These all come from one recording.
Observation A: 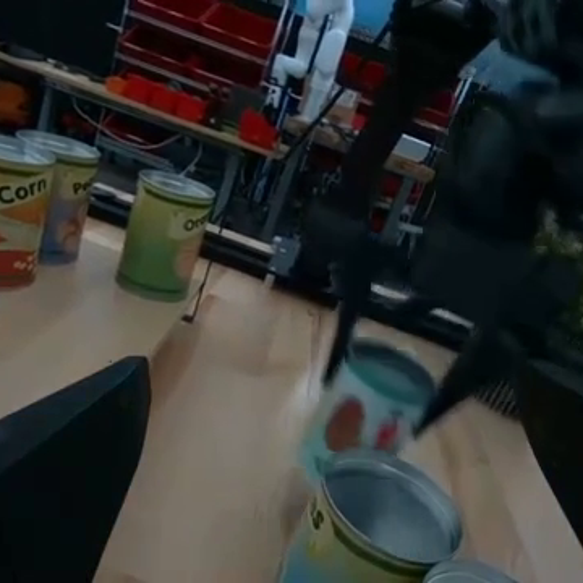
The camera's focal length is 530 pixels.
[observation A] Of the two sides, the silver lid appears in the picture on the right.
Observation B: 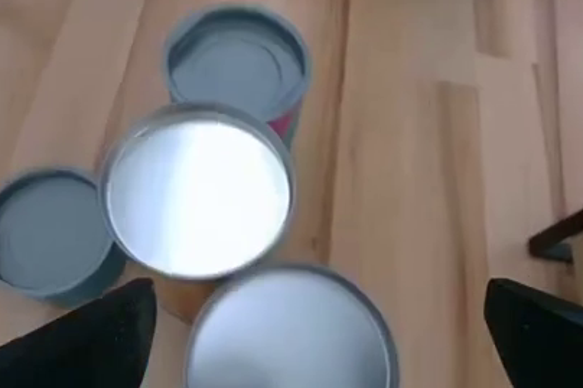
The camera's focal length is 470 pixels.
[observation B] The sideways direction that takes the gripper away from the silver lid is right.
